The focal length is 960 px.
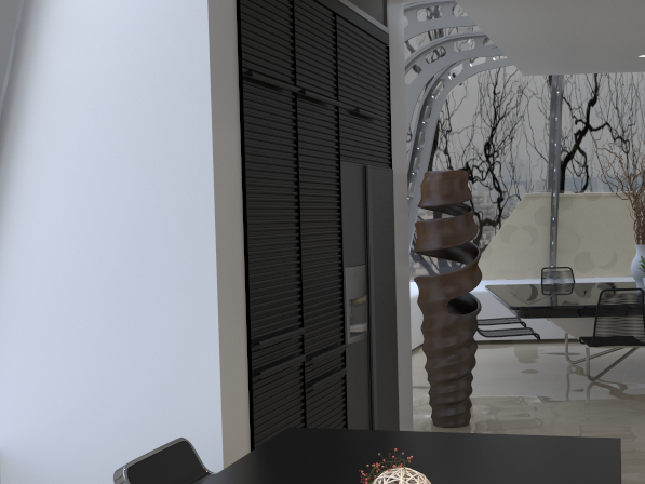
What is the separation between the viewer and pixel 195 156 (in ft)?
11.7

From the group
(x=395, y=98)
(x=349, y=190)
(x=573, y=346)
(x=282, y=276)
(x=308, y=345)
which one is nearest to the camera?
(x=282, y=276)

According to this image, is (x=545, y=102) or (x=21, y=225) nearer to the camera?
(x=21, y=225)

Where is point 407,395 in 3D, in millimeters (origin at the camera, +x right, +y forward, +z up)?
(558, 6214, -1006)

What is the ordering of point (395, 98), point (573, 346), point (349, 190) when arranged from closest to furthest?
point (349, 190) < point (395, 98) < point (573, 346)

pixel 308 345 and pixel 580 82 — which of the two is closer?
pixel 308 345

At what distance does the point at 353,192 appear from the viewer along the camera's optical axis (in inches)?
202

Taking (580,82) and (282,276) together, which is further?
(580,82)

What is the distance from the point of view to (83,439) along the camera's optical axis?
3.76 m

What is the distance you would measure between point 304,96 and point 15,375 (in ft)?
5.78

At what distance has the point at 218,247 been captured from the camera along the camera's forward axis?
3.57 meters

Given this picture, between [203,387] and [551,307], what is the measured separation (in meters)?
4.67

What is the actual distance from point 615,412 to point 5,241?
16.0 ft

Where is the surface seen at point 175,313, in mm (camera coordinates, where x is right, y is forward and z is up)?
(-548, 3613, -270)

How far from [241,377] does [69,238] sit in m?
0.85

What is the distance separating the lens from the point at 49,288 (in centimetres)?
379

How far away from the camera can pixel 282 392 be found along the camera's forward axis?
4.13m

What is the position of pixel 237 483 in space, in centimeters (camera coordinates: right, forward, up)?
(-21, 237, -60)

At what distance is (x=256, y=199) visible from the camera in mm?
3895

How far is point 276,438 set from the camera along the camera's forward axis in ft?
9.36

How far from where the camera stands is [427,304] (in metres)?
6.71

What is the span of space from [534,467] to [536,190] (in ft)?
29.7

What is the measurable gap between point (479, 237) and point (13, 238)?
8172mm
